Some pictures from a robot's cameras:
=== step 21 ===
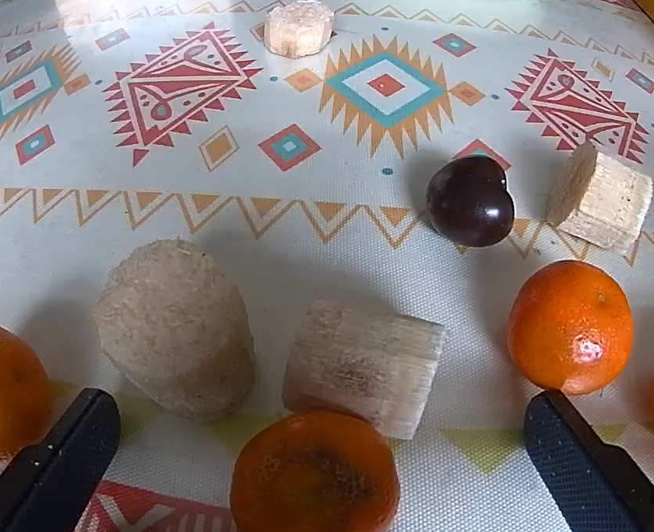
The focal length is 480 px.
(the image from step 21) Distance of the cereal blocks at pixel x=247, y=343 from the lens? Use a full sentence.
The cereal blocks at pixel x=247, y=343 lie at roughly 10.1 cm from the camera.
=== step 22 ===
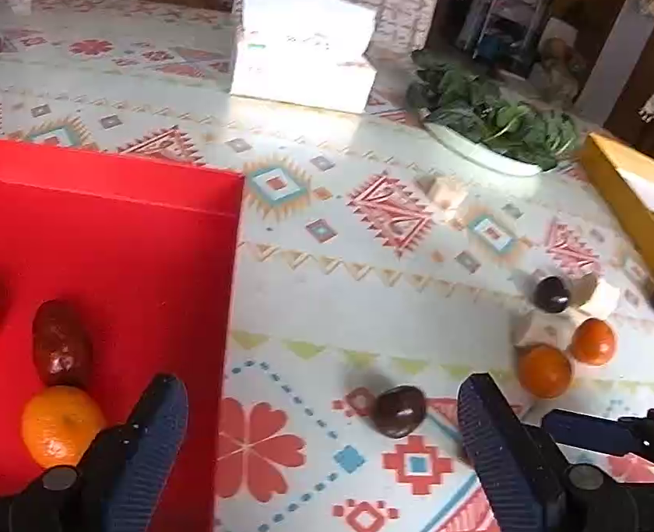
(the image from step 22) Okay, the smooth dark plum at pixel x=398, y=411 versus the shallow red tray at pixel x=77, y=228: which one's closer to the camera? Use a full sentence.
Between the smooth dark plum at pixel x=398, y=411 and the shallow red tray at pixel x=77, y=228, the one closer to the camera is the smooth dark plum.
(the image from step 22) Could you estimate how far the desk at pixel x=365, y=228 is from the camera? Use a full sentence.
The desk at pixel x=365, y=228 has a depth from the camera of 34.6 cm.
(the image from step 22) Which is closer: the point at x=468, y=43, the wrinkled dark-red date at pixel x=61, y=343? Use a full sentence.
Looking at the point at x=468, y=43 and the wrinkled dark-red date at pixel x=61, y=343, the camera sits closer to the wrinkled dark-red date at pixel x=61, y=343.
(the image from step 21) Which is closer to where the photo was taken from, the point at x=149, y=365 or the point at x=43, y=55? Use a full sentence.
In the depth comparison of the point at x=149, y=365 and the point at x=43, y=55, the closer one is the point at x=149, y=365.
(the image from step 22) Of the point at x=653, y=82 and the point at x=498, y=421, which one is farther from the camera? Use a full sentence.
Given the point at x=498, y=421 and the point at x=653, y=82, the farther one from the lens is the point at x=653, y=82.
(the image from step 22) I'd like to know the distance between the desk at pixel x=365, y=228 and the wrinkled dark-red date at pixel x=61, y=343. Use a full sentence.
The estimated distance from the wrinkled dark-red date at pixel x=61, y=343 to the desk at pixel x=365, y=228 is 22.4 cm.
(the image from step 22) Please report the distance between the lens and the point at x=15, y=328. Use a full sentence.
The distance between the lens and the point at x=15, y=328 is 20.6 cm.
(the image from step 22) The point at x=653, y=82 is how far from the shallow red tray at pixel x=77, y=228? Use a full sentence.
A string stretched from the shallow red tray at pixel x=77, y=228 to the point at x=653, y=82 would measure 296.6 cm.
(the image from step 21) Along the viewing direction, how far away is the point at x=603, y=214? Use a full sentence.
The camera is separated from the point at x=603, y=214 by 12.4 cm.
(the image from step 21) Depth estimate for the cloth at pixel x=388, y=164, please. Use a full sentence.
The camera depth at the cloth at pixel x=388, y=164 is 16.6 cm.
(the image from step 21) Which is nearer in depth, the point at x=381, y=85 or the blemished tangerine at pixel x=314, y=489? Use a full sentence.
Checking the point at x=381, y=85 against the blemished tangerine at pixel x=314, y=489, the one with less depth is the blemished tangerine at pixel x=314, y=489.
